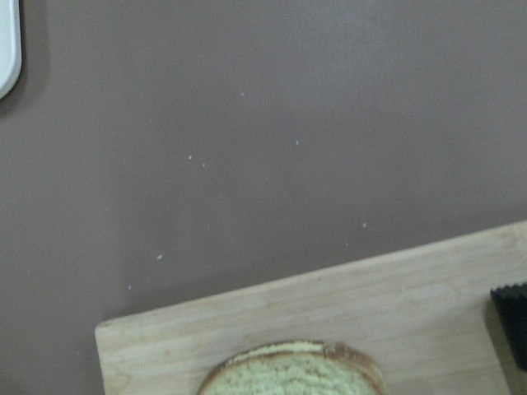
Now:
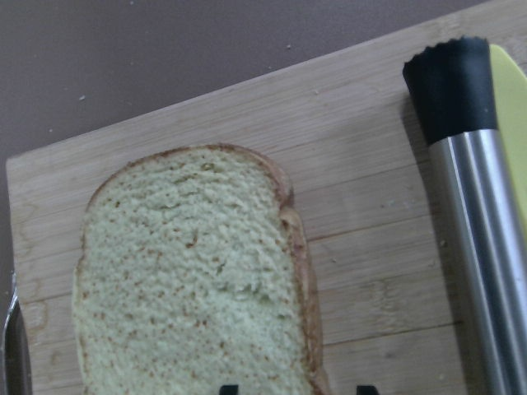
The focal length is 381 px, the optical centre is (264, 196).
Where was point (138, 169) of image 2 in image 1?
[244, 368]
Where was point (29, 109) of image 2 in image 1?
[105, 262]
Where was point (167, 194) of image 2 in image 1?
[274, 394]
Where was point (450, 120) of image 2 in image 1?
out of view
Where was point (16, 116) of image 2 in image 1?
[91, 268]
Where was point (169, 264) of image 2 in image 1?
out of view
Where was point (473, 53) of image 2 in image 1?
out of view
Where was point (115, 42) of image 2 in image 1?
[191, 202]
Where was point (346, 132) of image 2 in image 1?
[433, 330]
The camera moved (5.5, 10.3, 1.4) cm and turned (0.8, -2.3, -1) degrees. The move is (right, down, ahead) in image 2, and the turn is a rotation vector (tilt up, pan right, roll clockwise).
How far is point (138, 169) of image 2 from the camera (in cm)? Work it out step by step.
In image 1: (244, 368)
Lens distortion: small
With the camera's turn undone = (244, 368) rotated by (-0.8, 2.3, 1) degrees = (256, 374)
Parallax in y = 374 − 169 = 205 px
Pixels from centre = 374 − 196 = 178 px
Depth = (focal length × move down − pixels from centre × move ahead) ÷ parallax = (381 × 10.3 − 178 × 1.4) ÷ 205 = (3924.3 − 249.2) ÷ 205 = 3675.1 ÷ 205 = 17.9 cm
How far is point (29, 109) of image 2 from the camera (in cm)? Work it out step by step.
In image 1: (105, 262)
Lens distortion: small
With the camera's turn undone = (105, 262) rotated by (-0.8, 2.3, 1) degrees = (121, 264)
Parallax in y = 264 − 109 = 155 px
Pixels from centre = 264 − 196 = 68 px
Depth = (focal length × move down − pixels from centre × move ahead) ÷ parallax = (381 × 10.3 − 68 × 1.4) ÷ 155 = (3924.3 − 95.2) ÷ 155 = 3829.1 ÷ 155 = 24.7 cm
